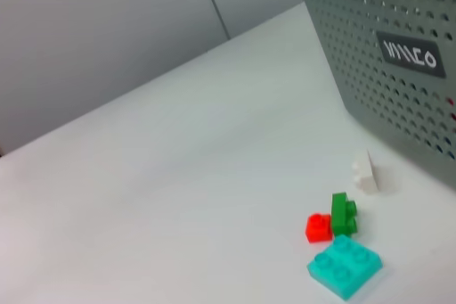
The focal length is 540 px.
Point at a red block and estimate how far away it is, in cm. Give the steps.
Position in the image: (318, 227)
Edge pixels: (318, 213), (318, 242)
Size in pixels = 242 − 213 = 29 px
True size ≈ 1.8 cm
Distance from the camera = focal length × true size ÷ size in pixels = 540 × 1.8 ÷ 29 = 33.5 cm
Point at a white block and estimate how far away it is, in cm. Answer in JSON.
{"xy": [364, 171], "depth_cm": 37.1}
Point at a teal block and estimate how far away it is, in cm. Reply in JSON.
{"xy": [345, 265], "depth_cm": 31.1}
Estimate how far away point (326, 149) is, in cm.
43.6
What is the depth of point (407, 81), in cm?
31.8
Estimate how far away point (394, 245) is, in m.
0.32
